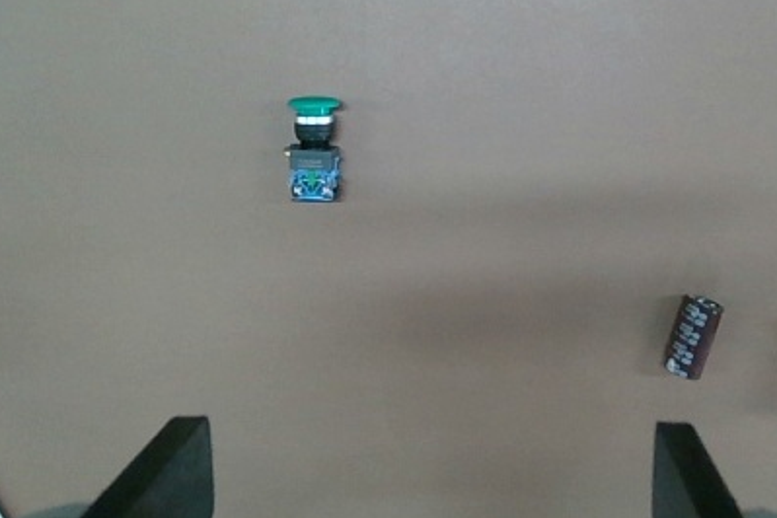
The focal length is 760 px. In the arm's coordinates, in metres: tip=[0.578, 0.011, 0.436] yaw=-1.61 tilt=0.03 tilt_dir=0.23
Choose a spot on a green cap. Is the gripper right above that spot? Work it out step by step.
Green cap: pixel (314, 106)
Going straight down, the gripper lands at: (474, 191)
Gap right in the image ≈ -0.121 m
Gap up in the image ≈ 0.069 m
Image right, in the arm's axes = (cos(yaw), sin(yaw)) = (cos(-1.61), sin(-1.61)) = (-0.039, -0.999)
Image up, in the arm's axes = (-sin(yaw), cos(yaw)) = (0.999, -0.039)
Move = gap right × image right + gap up × image up = -0.121 × (-0.039, -0.999) + 0.069 × (0.999, -0.039) = (0.074, 0.118) m
Goal = tip + move = (0.578, 0.011) + (0.074, 0.118) = (0.652, 0.129) m
Distance to move = √(0.074² + 0.118²) = 0.139 m
Lined up (within 0.02 m)? 0.139 ≥ 0.02, so no
